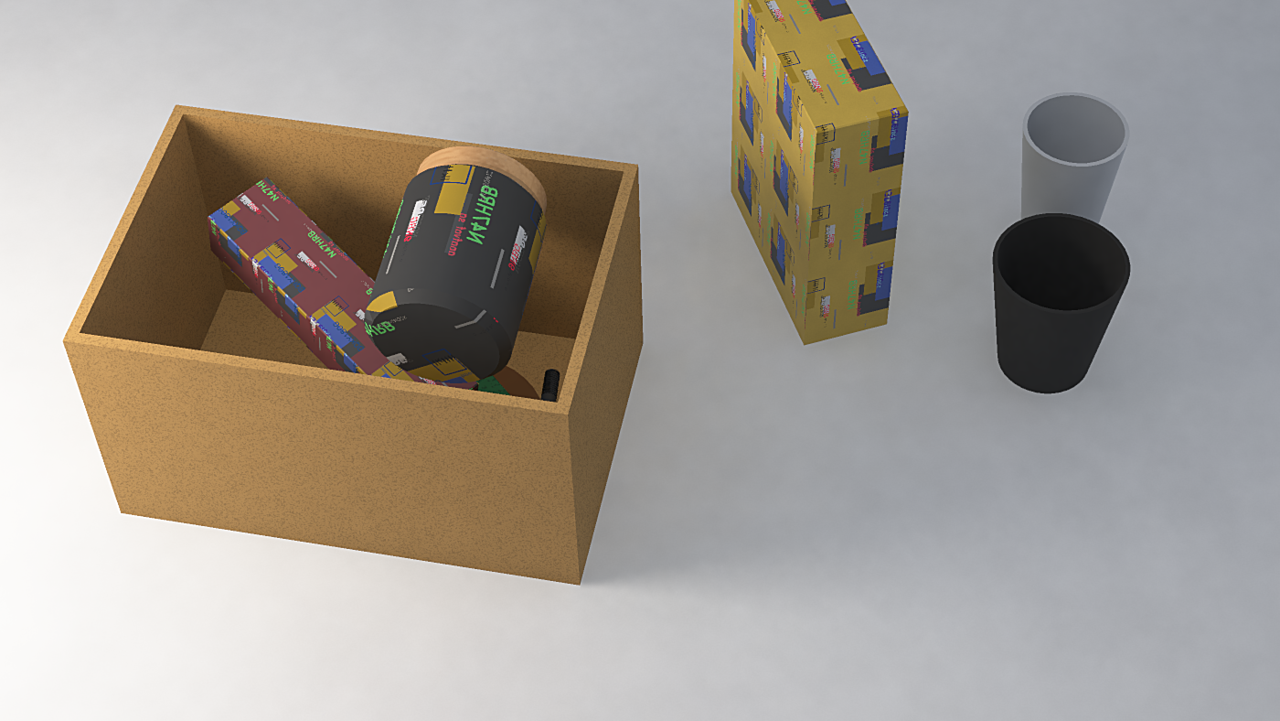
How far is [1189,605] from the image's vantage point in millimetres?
1352

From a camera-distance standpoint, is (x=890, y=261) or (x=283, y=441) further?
(x=890, y=261)

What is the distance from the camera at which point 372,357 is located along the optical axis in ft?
4.380

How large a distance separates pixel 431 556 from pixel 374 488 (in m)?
0.071

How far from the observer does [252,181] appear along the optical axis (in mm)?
1437

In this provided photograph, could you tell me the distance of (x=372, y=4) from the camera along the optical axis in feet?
5.646

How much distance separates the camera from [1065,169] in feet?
4.760

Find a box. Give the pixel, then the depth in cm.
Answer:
(817, 160), 135.6 cm

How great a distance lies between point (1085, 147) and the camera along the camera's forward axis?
1514 mm

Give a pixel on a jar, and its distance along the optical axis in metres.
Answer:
(458, 266), 1.271 metres

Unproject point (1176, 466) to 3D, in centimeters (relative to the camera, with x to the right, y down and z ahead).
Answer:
(34.4, 6.8, 142.0)

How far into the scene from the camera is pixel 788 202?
1438mm

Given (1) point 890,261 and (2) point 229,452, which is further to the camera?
(1) point 890,261

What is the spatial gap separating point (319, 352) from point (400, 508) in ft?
0.362

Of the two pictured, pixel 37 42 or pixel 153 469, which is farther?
pixel 37 42

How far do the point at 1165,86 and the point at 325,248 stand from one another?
661 mm

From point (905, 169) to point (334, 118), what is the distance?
423mm

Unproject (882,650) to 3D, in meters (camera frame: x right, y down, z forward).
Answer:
(0.147, 0.175, 1.336)

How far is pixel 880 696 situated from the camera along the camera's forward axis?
4.315 feet
